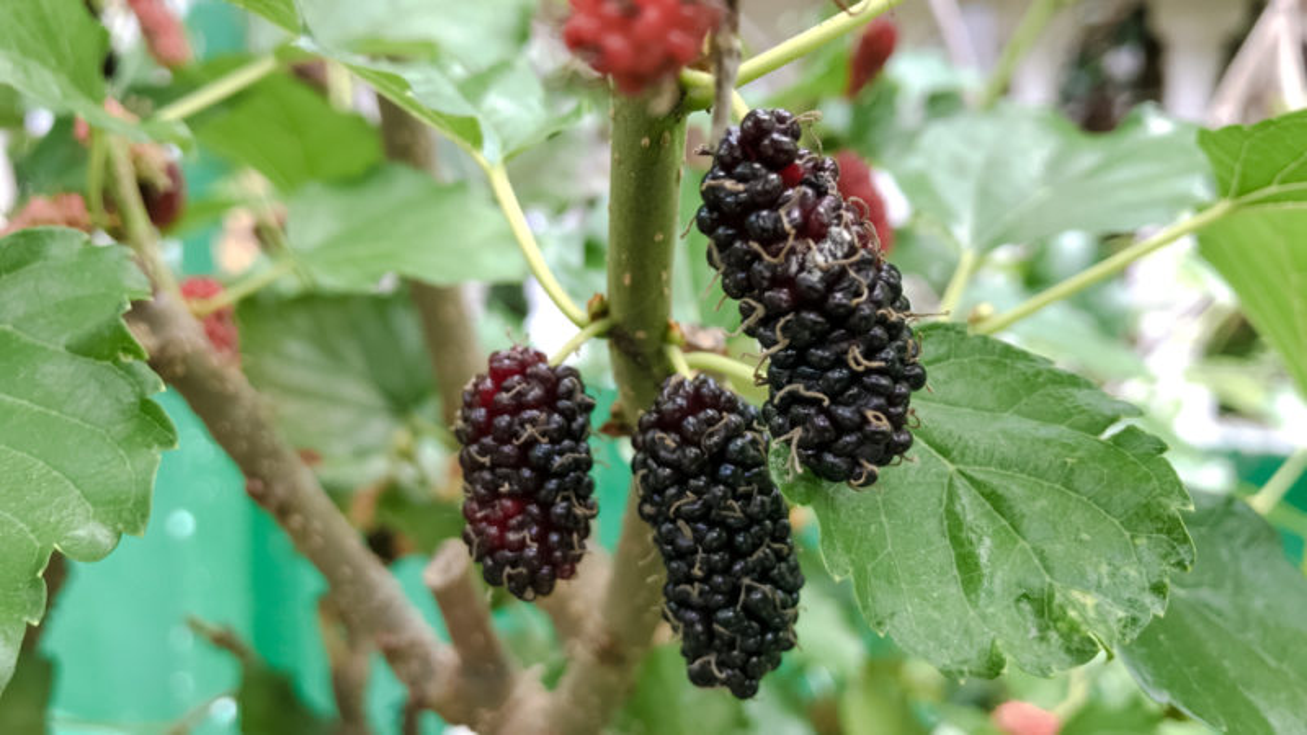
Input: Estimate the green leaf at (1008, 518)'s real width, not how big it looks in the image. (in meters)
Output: 0.033 m
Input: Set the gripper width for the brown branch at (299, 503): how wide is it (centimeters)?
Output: 0.7 cm
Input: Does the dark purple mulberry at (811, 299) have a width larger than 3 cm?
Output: no
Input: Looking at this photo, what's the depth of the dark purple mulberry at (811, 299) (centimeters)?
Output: 10.5 cm
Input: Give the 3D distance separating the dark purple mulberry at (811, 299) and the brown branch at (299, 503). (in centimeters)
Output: 8.8 cm
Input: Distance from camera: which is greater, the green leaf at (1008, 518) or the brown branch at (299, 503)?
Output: the brown branch
